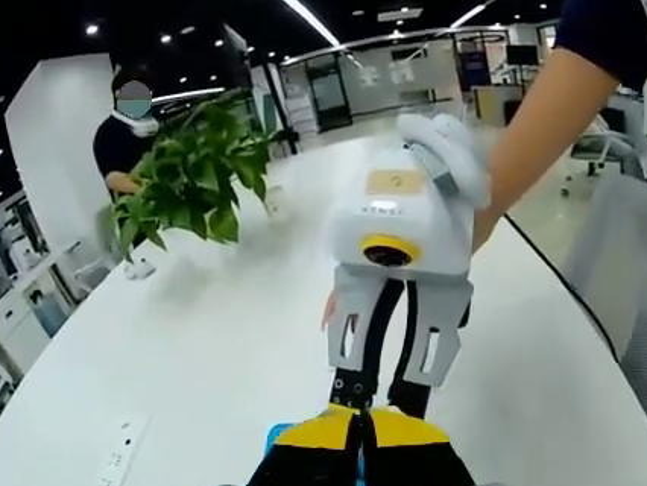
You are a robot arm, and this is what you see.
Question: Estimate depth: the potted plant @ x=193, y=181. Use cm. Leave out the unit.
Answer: 54.0

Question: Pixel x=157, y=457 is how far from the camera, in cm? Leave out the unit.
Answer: 28.0

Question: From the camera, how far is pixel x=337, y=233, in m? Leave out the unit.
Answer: 0.146

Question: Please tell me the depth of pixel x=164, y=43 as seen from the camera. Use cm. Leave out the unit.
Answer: 317.6

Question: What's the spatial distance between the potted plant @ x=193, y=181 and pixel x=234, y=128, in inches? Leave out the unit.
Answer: 6.7

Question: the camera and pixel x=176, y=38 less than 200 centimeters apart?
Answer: no

